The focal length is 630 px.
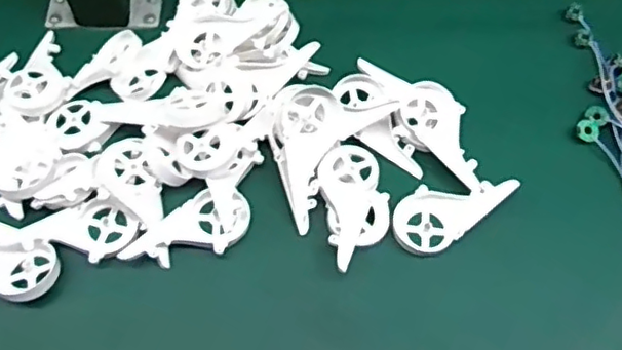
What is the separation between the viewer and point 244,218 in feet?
1.50

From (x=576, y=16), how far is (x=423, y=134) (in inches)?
7.67

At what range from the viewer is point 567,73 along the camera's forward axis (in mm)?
535

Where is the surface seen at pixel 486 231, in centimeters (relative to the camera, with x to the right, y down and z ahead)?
(12.5, 4.0, 46.0)

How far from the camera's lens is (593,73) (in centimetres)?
53.0

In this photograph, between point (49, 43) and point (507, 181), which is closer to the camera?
point (507, 181)

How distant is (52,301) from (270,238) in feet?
0.51

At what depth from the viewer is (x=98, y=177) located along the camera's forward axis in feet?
1.45

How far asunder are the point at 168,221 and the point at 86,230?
6.1 centimetres

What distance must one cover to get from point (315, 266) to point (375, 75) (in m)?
0.16

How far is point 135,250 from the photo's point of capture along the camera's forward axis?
0.43m

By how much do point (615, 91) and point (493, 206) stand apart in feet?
0.51

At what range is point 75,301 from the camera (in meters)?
0.43

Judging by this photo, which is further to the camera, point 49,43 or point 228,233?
point 49,43

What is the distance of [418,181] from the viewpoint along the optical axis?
47.5 cm

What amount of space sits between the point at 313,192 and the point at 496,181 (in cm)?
13.5

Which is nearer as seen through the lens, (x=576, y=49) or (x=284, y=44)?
(x=284, y=44)

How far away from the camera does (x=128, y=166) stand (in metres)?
0.45

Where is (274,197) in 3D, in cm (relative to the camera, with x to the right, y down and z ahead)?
(-2.8, 1.6, 46.9)

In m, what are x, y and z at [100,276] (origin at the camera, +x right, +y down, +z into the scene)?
(-0.147, 0.070, 0.436)

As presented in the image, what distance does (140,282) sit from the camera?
0.44 metres
